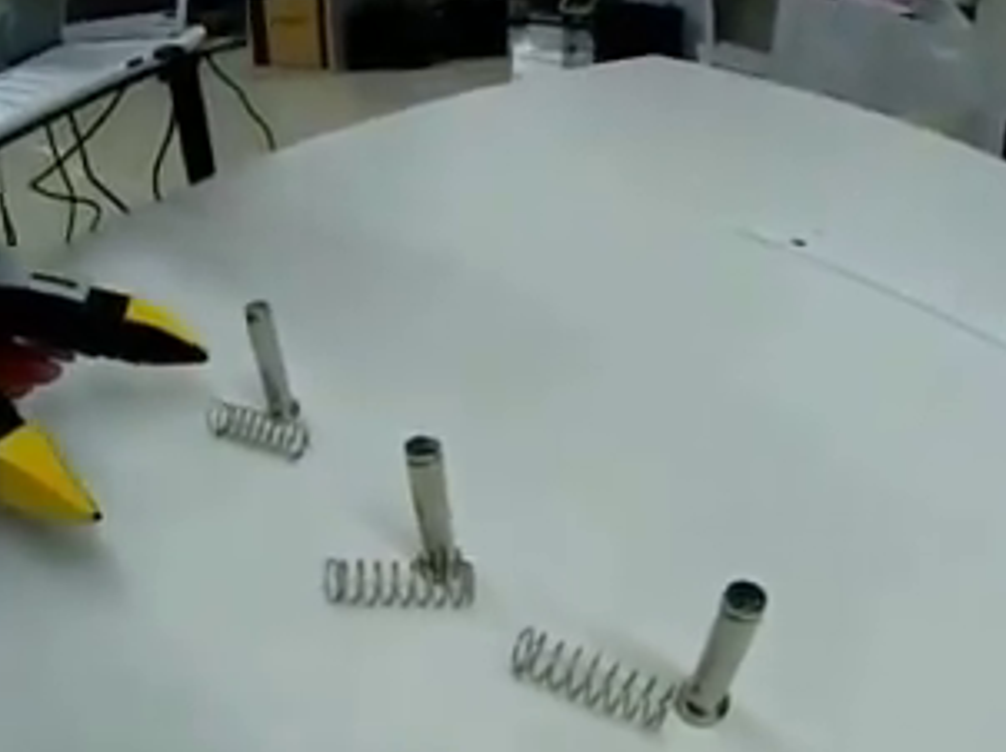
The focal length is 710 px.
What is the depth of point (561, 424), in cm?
31.1
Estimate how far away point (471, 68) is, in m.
4.288
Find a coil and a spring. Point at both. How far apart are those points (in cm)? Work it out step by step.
Coil: at (361, 583), depth ≈ 24.2 cm
Spring: at (597, 683), depth ≈ 21.6 cm
Difference across the image ≈ 8.6 cm
Depth difference = 24.2 - 21.6 = 2.6 cm
Distance = sqrt(difference across the image^2 + depth difference^2) = sqrt(8.6^2 + 2.6^2) = 9.0 cm
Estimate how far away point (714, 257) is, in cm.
43.9
